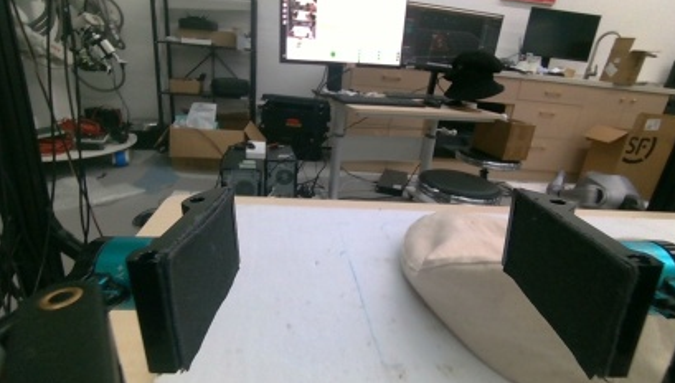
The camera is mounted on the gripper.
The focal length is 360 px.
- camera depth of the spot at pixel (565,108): 112 inches
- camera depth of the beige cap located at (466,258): 10 inches
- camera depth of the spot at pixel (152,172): 94 inches
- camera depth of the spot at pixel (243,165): 61 inches
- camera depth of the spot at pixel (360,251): 15 inches
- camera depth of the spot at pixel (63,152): 85 inches
